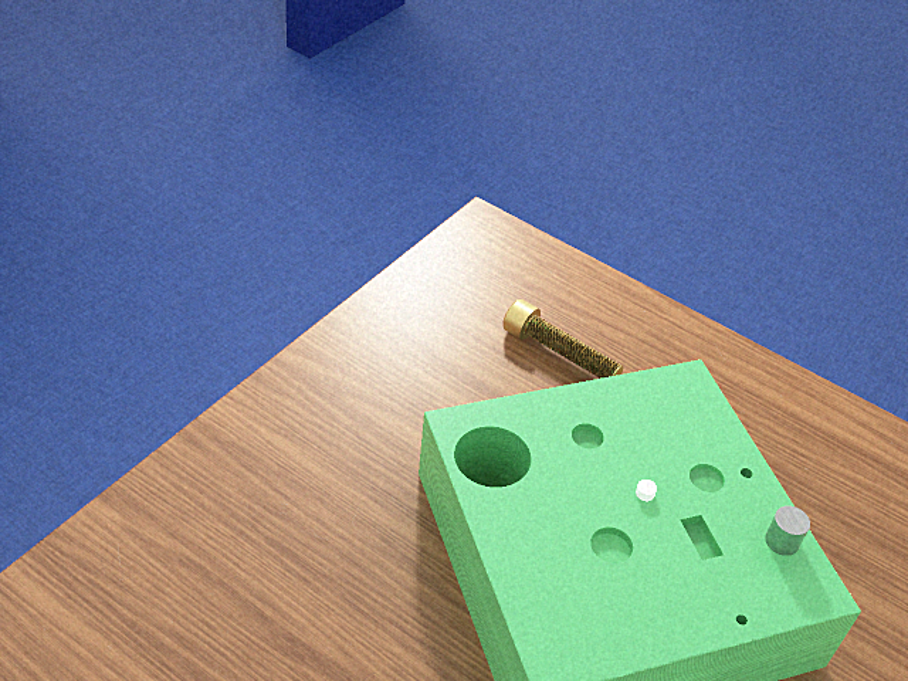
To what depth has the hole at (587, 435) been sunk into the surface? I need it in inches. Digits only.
0.2

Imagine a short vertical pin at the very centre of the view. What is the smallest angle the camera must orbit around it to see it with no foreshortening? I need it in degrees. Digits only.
45

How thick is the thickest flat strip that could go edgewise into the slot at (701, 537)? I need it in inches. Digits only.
0.5

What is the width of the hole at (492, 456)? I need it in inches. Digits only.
1.7

